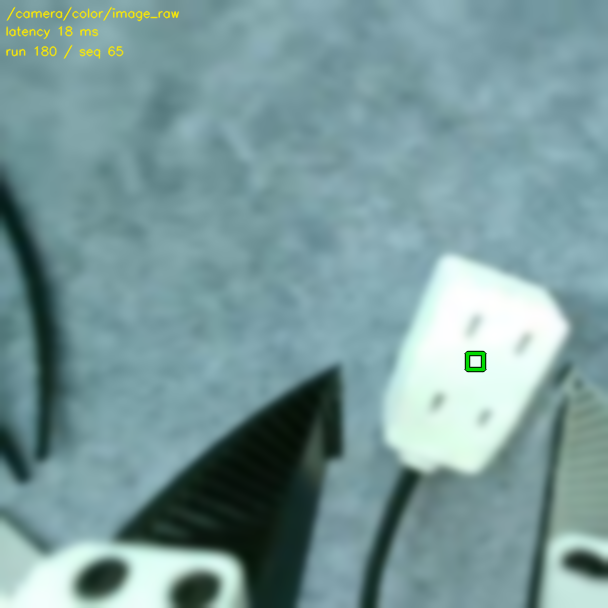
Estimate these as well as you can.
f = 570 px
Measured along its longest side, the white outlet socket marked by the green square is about 5.6 cm.
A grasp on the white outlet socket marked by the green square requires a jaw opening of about 3.3 cm.
